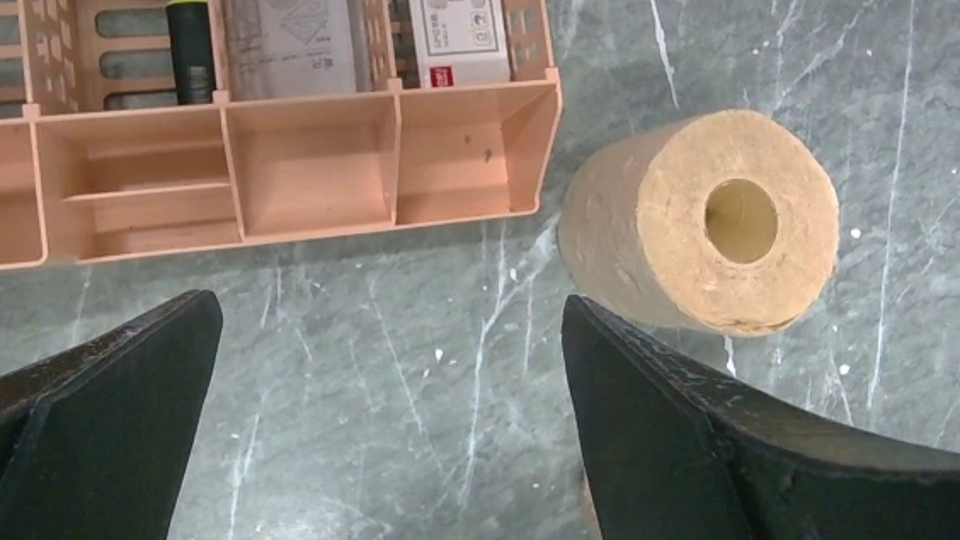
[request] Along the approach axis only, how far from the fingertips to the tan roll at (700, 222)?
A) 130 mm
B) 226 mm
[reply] A
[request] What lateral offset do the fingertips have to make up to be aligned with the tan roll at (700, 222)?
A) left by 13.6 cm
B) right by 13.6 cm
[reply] B
